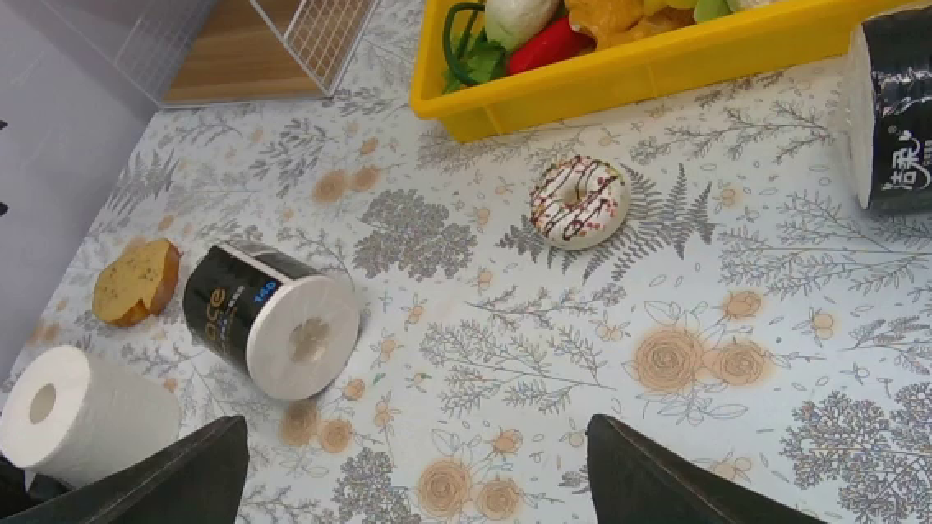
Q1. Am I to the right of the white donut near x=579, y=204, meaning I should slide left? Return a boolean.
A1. false

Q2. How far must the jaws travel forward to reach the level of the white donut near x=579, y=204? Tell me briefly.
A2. The white donut near x=579, y=204: 28 cm.

